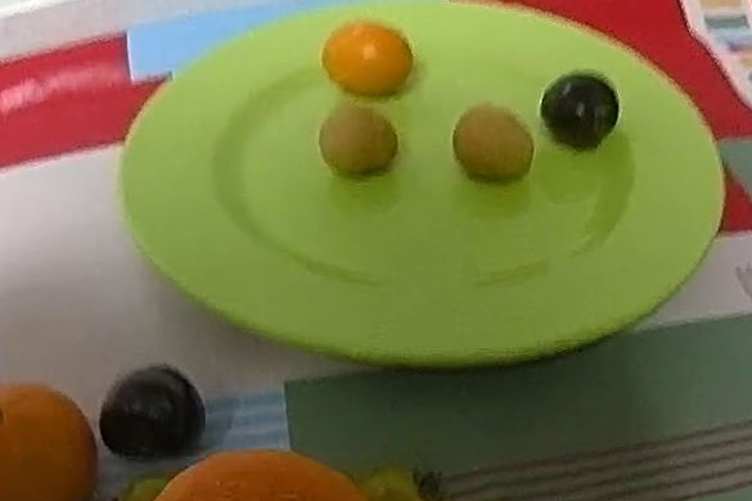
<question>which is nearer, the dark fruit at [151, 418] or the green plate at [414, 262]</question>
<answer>the dark fruit</answer>
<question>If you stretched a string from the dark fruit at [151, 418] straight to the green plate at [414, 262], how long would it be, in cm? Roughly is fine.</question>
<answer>10 cm</answer>
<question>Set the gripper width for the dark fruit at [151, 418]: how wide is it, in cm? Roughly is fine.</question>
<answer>3 cm</answer>
